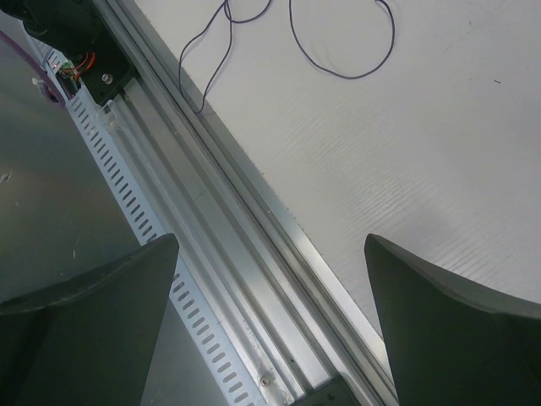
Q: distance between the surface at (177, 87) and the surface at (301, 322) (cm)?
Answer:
Approximately 30 cm.
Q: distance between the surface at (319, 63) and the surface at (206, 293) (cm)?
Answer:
Approximately 26 cm.
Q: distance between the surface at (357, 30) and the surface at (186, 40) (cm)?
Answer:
Approximately 20 cm.
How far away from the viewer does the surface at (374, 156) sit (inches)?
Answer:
Approximately 12 in.
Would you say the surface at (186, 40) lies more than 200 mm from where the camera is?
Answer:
yes
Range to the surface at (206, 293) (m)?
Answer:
The depth is 0.35 m.
